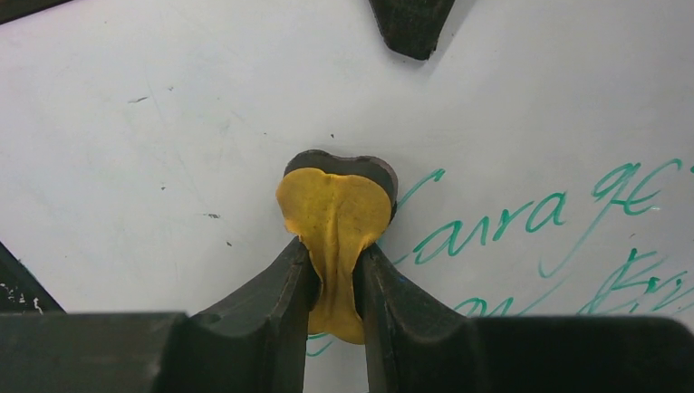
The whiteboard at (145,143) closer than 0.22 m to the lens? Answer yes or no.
yes
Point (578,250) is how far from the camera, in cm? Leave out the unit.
15.4
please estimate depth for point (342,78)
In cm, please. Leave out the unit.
11.4
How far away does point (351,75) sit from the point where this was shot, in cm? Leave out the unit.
11.4
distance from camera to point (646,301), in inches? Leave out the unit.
6.7
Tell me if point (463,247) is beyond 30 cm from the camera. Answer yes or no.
no
